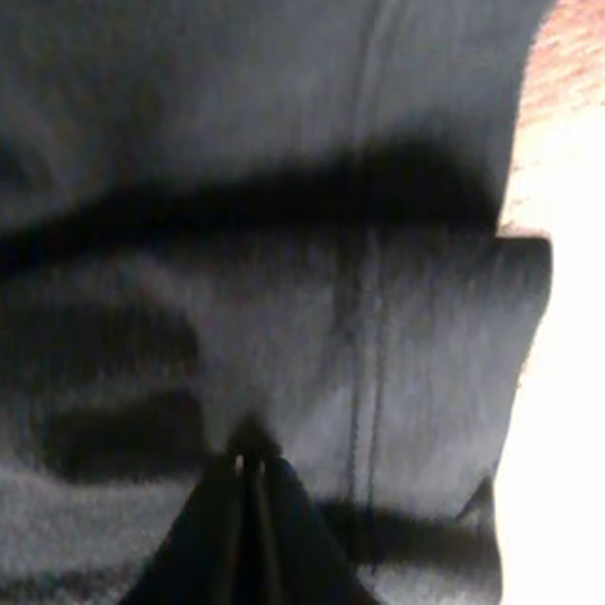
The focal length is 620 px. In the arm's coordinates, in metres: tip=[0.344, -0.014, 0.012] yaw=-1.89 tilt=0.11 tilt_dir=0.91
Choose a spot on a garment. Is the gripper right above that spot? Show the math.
Garment: pixel (78, 169)
Where the gripper would land: (256, 421)
Gap right in the image ≈ -0.030 m
Gap up in the image ≈ 0.044 m
Image right, in the arm's axes = (cos(yaw), sin(yaw)) = (cos(-1.89), sin(-1.89)) = (-0.314, -0.949)
Image up, in the arm's axes = (-sin(yaw), cos(yaw)) = (0.949, -0.314)
Move = gap right * image right + gap up * image up = -0.030 * (-0.314, -0.949) + 0.044 * (0.949, -0.314) = (0.051, 0.015) m
Target = tip + move = (0.344, -0.014) + (0.051, 0.015) = (0.395, 0.001) m
Distance to move = sqrt(0.051^2 + 0.015^2) = 0.053 m
Lined up (within 0.02 m)? 0.053 >= 0.02, so no
